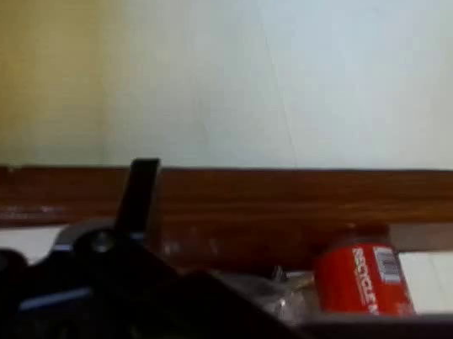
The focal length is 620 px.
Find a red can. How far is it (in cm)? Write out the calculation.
Position in the image: (362, 278)
Endpoints: (314, 278), (403, 278)
Span in the image = 403 - 314 = 89 px
Actual span ≈ 6.3 cm
Distance from the camera = focal length × actual span / span in the image = 620 × 6.3 / 89 = 43.9 cm
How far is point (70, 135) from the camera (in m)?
0.477
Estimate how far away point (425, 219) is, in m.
0.444
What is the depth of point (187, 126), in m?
0.518
